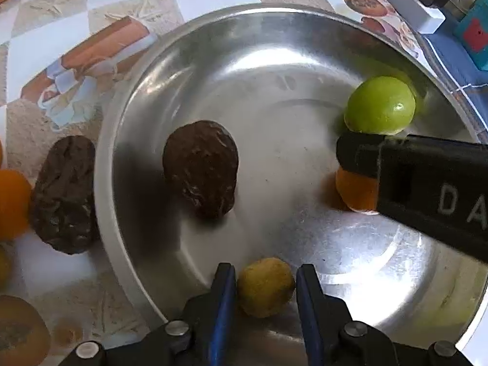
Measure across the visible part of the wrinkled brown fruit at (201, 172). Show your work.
Actual size ≈ 3.3 cm
Edges: (163, 168), (237, 176)
Size in pixels = √((237 − 163)² + (176 − 168)²) = 74 px
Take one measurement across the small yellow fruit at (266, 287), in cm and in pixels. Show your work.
Actual size ≈ 2.5 cm
Edges: (266, 257), (266, 317)
Size in pixels = 317 − 257 = 60 px
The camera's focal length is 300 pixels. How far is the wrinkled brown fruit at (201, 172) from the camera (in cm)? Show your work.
Distance from the camera = focal length × actual size / size in pixels = 300 × 3.3 / 74 = 13.4 cm
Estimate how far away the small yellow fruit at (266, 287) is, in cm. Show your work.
Distance from the camera = focal length × actual size / size in pixels = 300 × 2.5 / 60 = 12.5 cm
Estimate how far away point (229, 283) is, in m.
0.105
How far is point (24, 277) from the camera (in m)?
0.109
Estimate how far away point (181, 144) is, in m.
0.126
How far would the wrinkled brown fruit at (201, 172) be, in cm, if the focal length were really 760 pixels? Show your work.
Distance from the camera = focal length × actual size / size in pixels = 760 × 3.3 / 74 = 33.9 cm
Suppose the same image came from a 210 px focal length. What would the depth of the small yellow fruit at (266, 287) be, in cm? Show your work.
Distance from the camera = focal length × actual size / size in pixels = 210 × 2.5 / 60 = 8.8 cm
